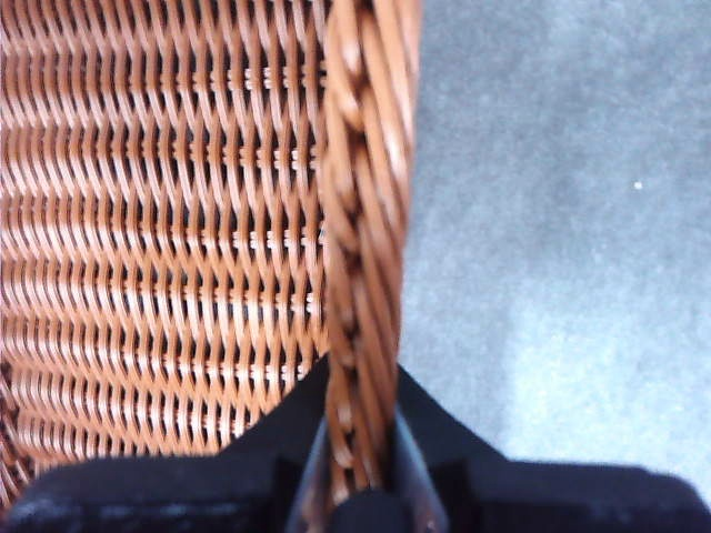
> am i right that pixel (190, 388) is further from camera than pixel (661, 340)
Yep.
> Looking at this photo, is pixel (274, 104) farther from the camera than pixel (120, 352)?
Nope.
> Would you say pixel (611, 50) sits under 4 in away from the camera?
Nope.
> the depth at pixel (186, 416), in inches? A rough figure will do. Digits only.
6
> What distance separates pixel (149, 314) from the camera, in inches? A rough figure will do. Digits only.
6
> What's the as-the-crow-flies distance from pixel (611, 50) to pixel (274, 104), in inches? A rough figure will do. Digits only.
3
